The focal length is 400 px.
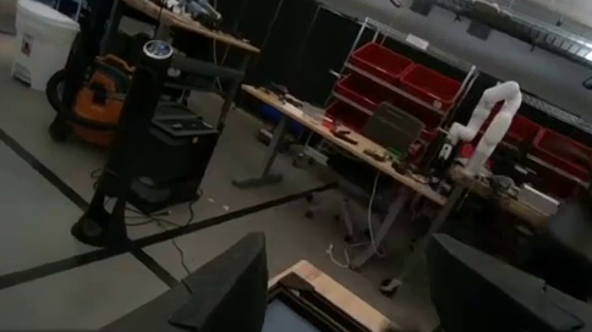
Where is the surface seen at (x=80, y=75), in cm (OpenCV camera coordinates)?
(-144.0, -60.6, 273.3)

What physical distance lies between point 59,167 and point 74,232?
2.204 feet

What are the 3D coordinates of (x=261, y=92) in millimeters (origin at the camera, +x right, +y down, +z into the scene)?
(-273, -586, 3204)

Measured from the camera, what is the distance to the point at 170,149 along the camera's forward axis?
90.10 inches

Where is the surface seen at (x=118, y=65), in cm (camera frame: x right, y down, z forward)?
(-120.3, -68.1, 276.8)

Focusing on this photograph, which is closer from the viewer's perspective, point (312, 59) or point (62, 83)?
point (62, 83)

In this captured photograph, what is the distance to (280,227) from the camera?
2.967 m

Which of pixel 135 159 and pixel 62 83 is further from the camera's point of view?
pixel 62 83

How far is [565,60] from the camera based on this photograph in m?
4.282

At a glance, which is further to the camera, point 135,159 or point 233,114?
point 233,114

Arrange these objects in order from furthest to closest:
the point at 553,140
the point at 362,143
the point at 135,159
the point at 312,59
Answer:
the point at 312,59 > the point at 553,140 > the point at 362,143 > the point at 135,159

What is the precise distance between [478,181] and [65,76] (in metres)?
2.792

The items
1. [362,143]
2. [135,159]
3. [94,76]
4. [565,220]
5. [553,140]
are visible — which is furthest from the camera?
[553,140]

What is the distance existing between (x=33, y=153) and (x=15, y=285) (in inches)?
46.59

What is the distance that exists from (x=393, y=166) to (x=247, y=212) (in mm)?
1125

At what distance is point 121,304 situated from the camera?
168.3 cm

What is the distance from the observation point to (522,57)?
4434mm

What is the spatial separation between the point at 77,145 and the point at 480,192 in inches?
105.63

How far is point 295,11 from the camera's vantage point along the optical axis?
4.472 metres

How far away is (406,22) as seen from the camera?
482.3cm

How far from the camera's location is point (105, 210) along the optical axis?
204.7 cm

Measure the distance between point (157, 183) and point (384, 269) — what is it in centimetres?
175.7

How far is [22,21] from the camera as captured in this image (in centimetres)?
319.2
